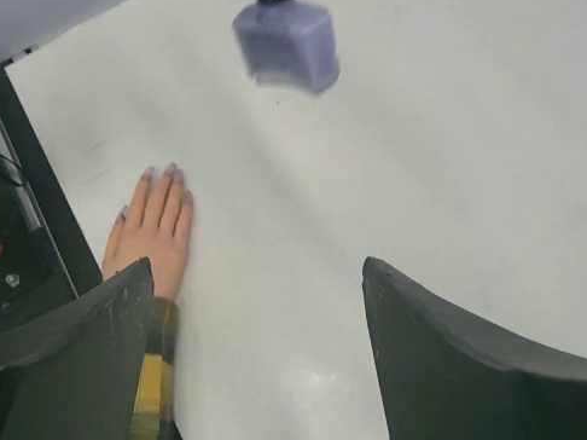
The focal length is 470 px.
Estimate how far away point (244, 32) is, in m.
0.179
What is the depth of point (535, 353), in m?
0.078
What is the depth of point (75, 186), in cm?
55.7
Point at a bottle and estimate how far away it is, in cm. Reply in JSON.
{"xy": [285, 39], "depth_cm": 17.2}
